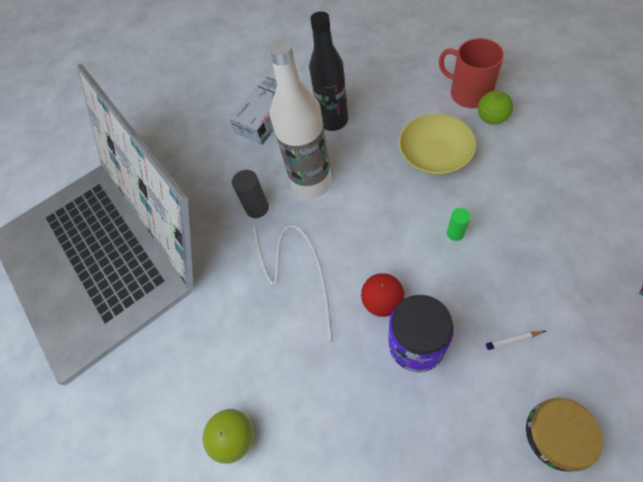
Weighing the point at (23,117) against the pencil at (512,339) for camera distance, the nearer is the pencil at (512,339).
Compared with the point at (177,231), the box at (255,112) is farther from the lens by 20.8 centimeters.
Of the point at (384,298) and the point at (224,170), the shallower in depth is the point at (384,298).
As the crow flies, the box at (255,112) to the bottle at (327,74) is 17.9 centimeters.
